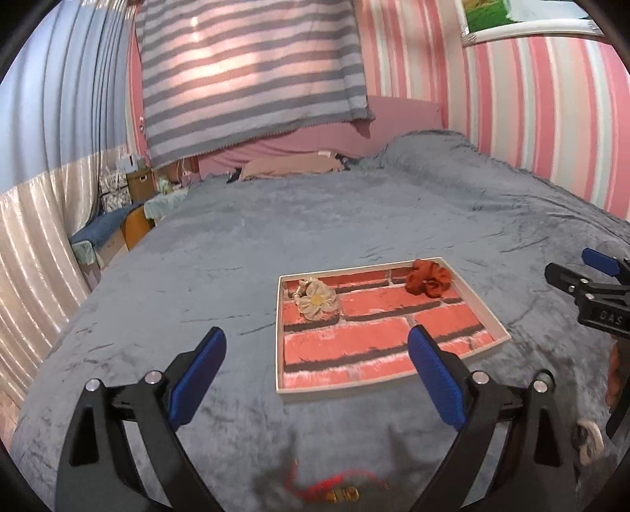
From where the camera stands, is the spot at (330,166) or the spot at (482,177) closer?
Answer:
The spot at (482,177)
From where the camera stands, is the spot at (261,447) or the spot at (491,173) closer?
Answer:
The spot at (261,447)
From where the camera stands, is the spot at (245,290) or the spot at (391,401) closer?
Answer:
The spot at (391,401)
